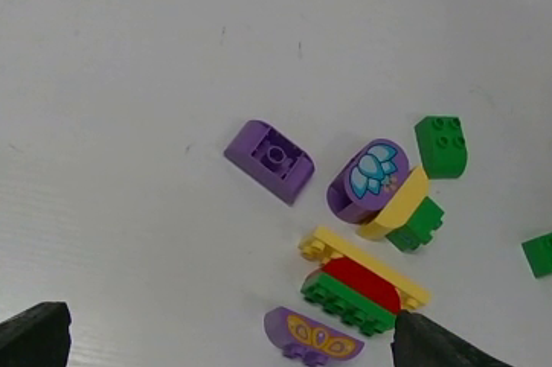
Reading the picture upward from its lower edge, which comes last, the green base brick at pixel <423, 224> or the small green brick at pixel <439, 134>?
A: the small green brick
B: the green base brick

A: the small green brick

If you scatter-plot the objects' pixel coordinates on matplotlib's default y-up axes without inverting them, which of the green base brick at pixel <423, 224> or the small green brick at pixel <439, 134> is plotted lower?
A: the green base brick
B: the small green brick

B: the small green brick

